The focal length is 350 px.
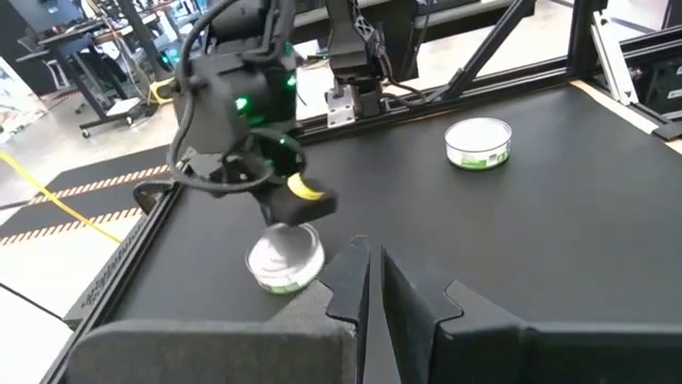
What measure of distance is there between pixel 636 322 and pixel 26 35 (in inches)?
204.32

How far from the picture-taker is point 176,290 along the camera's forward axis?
43.2cm

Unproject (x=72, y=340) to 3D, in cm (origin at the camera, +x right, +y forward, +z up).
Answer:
(-30.0, 37.9, -16.1)

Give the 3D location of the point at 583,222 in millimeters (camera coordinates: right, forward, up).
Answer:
(250, 358, -28)

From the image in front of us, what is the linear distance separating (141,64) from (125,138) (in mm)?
1228

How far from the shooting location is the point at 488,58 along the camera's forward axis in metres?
0.569

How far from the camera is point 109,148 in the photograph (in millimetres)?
3437

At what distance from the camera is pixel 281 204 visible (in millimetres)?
334

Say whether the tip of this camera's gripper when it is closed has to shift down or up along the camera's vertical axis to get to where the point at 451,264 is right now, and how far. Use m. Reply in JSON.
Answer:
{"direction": "down", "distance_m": 0.052}

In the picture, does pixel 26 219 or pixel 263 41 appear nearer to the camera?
pixel 263 41

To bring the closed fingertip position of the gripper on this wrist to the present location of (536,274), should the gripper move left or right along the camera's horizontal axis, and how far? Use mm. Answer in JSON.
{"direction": "right", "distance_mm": 173}

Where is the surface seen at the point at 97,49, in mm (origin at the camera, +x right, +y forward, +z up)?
(-2783, 3860, 1649)

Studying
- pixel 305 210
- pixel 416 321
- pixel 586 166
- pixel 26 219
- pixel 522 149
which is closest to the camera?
pixel 416 321

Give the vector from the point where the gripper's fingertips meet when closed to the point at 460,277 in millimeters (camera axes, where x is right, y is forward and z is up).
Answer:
(107, 235, -63)

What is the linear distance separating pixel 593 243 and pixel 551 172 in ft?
0.394

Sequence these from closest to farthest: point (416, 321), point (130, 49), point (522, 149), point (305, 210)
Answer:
1. point (416, 321)
2. point (305, 210)
3. point (522, 149)
4. point (130, 49)

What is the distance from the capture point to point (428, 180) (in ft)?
1.559

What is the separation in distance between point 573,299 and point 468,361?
1.037 ft

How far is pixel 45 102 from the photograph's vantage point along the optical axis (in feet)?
16.222

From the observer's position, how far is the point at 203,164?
1.103 ft

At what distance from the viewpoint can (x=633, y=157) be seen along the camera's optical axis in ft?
1.351

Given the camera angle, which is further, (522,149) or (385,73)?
(385,73)

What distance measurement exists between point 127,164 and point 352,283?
11.465ft

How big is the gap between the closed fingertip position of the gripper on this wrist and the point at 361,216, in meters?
0.346

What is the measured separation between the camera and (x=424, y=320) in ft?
0.220

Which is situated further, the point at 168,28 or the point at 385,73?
the point at 168,28

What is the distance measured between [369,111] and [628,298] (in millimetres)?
455
